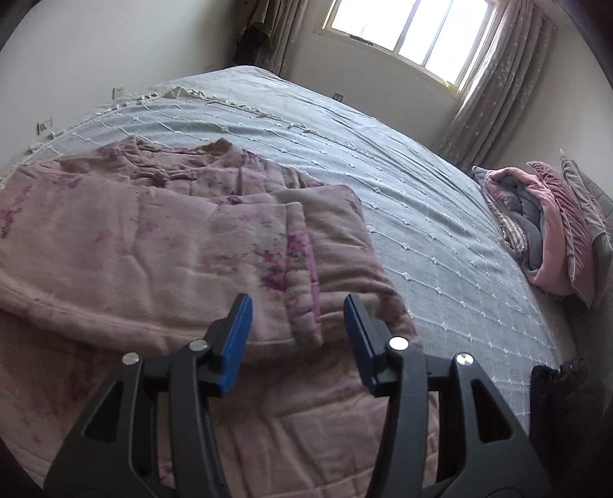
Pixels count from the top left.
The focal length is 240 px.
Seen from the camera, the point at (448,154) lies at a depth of 66.6 inches.
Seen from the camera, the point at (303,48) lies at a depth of 63.2 inches.
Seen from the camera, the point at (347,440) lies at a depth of 5.7 inches.
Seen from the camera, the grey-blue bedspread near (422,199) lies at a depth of 22.0 inches.
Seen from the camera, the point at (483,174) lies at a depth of 37.0 inches.
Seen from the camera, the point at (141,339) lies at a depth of 5.0 inches.
